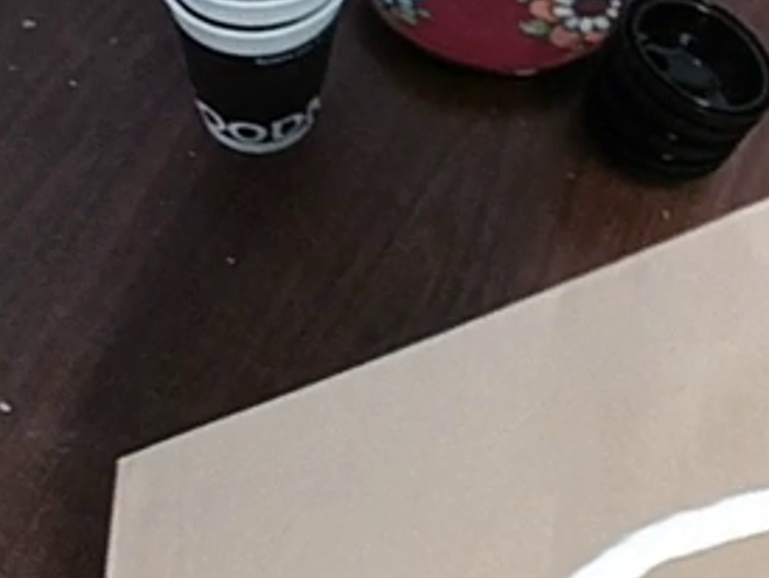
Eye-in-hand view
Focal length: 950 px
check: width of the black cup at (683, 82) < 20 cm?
yes
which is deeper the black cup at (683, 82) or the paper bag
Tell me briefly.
The black cup is farther.
